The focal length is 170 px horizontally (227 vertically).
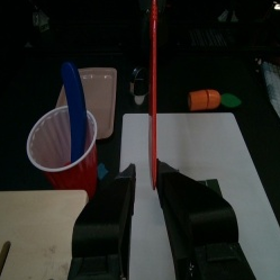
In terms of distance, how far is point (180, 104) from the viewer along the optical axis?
464 mm

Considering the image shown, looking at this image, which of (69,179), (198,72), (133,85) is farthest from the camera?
(198,72)

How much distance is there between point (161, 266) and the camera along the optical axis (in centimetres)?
25.7

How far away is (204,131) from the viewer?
0.40 m

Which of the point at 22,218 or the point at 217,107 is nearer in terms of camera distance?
the point at 22,218

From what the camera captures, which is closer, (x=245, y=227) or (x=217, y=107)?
(x=245, y=227)

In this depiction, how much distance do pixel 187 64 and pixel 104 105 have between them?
0.979 feet

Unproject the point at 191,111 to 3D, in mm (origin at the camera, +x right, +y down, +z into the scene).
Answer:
(133, -54, 446)

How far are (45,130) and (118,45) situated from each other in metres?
0.46

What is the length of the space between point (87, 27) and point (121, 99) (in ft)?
1.48

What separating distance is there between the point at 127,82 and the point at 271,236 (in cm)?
43.3

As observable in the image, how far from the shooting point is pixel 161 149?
38.0cm

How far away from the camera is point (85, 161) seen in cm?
24.5

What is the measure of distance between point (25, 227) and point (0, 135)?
1.095ft

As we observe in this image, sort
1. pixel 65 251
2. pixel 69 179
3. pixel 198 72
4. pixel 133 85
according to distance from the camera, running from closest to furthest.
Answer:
1. pixel 65 251
2. pixel 69 179
3. pixel 133 85
4. pixel 198 72

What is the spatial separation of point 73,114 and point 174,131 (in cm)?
23.4

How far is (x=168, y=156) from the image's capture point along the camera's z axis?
1.207 ft

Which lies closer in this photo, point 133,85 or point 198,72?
point 133,85

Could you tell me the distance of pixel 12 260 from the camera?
6.64 inches

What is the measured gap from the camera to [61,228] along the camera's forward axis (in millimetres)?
184

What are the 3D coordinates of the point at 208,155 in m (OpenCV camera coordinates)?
(0.146, 0.025, 0.366)

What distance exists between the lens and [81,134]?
0.26m

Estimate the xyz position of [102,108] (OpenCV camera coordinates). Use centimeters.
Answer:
(-9.9, -6.3, 46.5)
